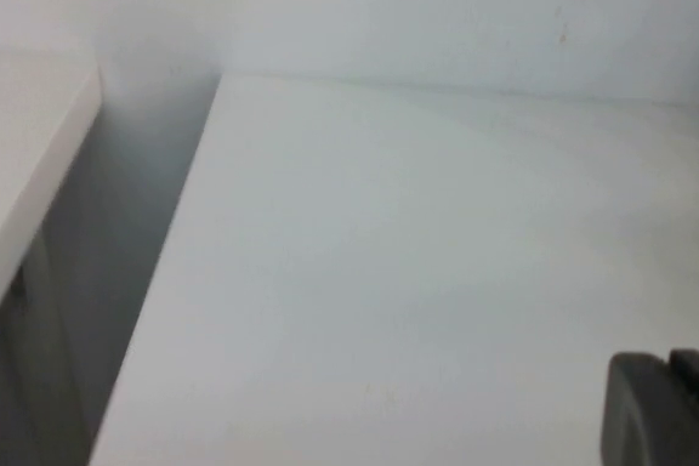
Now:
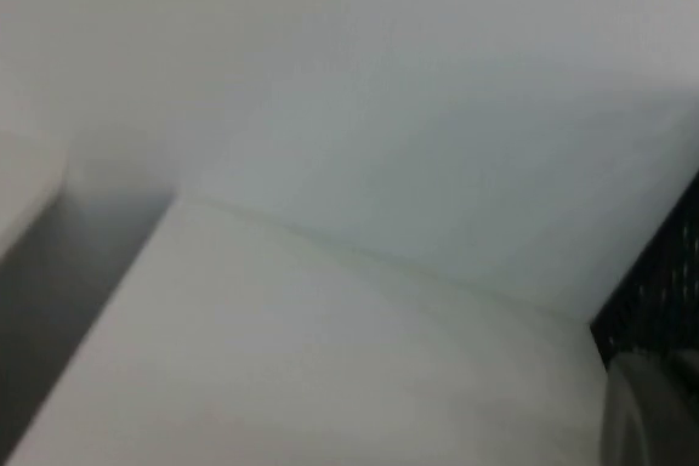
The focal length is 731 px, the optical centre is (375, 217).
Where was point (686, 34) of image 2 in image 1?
out of view
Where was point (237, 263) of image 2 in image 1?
[307, 124]
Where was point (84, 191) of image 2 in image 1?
[125, 92]
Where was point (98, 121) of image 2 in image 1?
[116, 4]
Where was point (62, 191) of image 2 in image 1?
[103, 98]
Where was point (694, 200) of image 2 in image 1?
out of view
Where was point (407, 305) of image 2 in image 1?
[509, 129]
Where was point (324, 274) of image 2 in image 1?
[407, 117]
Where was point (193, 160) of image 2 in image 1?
[230, 24]
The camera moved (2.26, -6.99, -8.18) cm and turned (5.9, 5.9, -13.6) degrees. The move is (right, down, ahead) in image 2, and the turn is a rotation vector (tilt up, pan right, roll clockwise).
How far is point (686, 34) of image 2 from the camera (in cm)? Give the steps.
Same point in image 1: out of view, so can't triangulate
Estimated depth: about 59.5 cm
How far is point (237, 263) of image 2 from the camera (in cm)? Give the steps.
Same point in image 1: (307, 124)
Lens distortion: small
Without the rotation = (307, 124) rotated by (-5.9, -5.9, 13.6) degrees = (247, 176)
Shift in y = 176 - 263 = -87 px
Pixels from centre = 176 - 217 = -41 px
Depth = (focal length * move down - pixels from centre * move ahead) / shift = (731 * (-6.99) - (-41) * (-8.18)) / (-87) = (-5109.69 - 335.38) / (-87) = -5445.07 / (-87) = 62.6 cm
